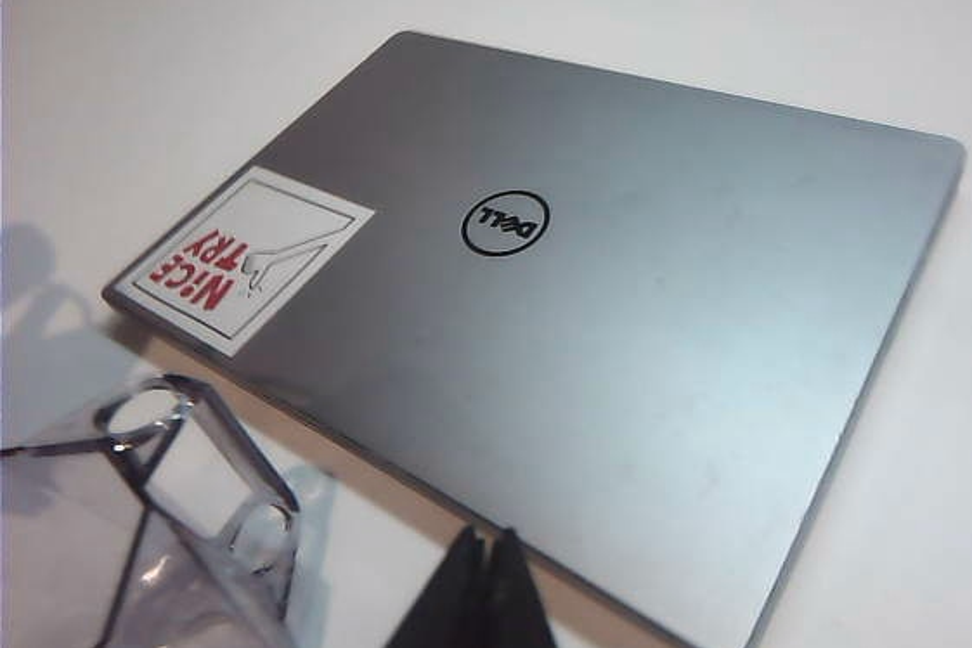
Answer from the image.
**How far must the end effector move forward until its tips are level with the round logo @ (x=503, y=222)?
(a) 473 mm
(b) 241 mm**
b

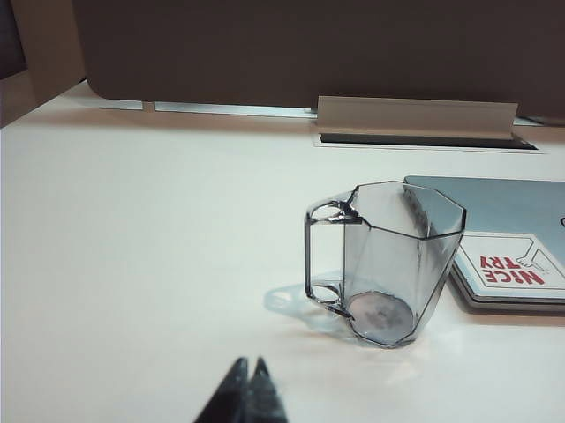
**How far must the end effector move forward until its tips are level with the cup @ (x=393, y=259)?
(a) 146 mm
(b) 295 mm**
a

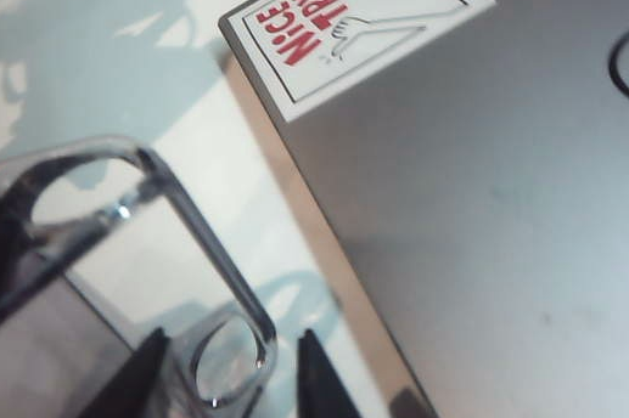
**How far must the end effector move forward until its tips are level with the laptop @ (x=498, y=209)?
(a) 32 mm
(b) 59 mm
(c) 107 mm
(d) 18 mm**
b

